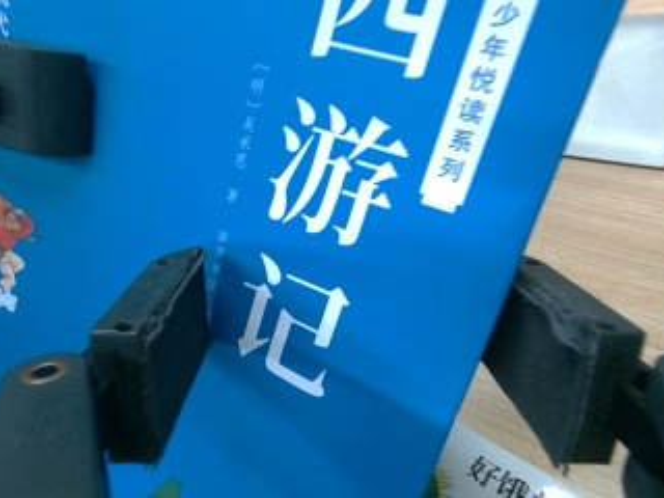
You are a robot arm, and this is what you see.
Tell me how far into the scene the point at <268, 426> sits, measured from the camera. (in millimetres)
87 millimetres
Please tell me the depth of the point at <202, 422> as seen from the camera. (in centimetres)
9.3 centimetres
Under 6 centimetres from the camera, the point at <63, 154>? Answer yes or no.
no
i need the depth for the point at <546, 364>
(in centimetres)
7.5 centimetres
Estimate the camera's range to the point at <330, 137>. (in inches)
3.3 inches
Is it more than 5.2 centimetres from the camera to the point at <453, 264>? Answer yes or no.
yes
